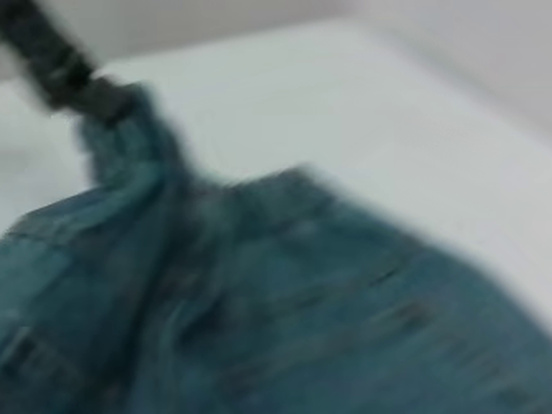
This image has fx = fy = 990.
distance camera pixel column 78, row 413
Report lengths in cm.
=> 45.1
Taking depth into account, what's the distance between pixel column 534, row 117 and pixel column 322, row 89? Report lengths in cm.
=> 19.0
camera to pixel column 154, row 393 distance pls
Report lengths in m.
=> 0.466
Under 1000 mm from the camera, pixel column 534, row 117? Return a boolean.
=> true
